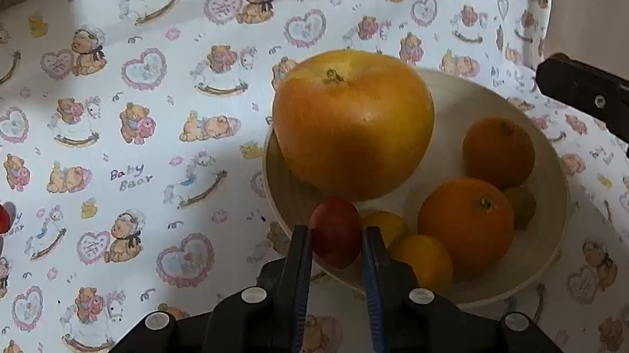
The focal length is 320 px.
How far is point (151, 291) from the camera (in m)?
0.143
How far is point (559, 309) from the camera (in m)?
0.132
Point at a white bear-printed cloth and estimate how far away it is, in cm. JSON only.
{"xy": [111, 105], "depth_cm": 20.3}
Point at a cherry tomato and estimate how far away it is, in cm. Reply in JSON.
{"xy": [335, 224], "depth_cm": 12.4}
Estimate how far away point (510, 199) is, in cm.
16.3
